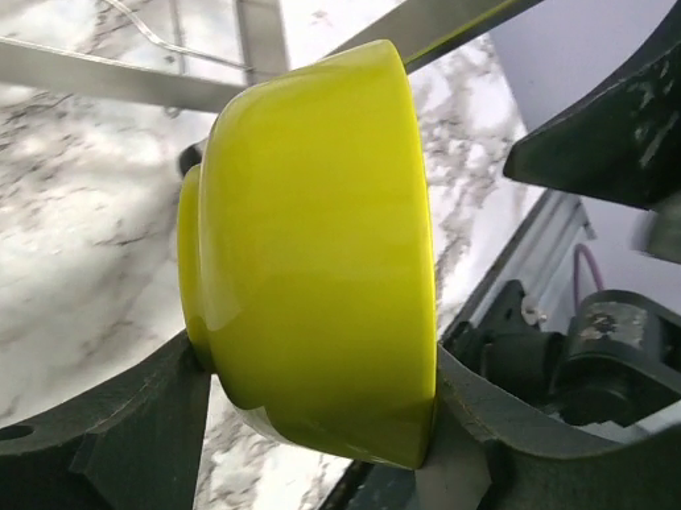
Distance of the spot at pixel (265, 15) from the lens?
0.246 m
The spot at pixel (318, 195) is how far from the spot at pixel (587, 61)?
0.555 m
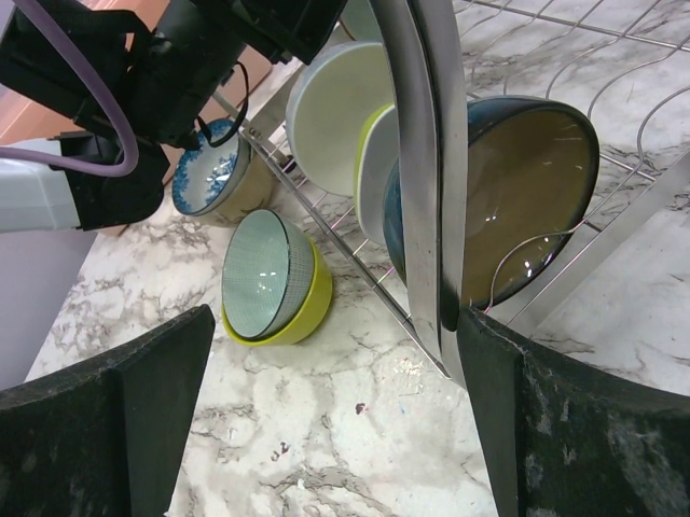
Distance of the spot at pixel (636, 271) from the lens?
0.264 m
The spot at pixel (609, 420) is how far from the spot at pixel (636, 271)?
0.250 m
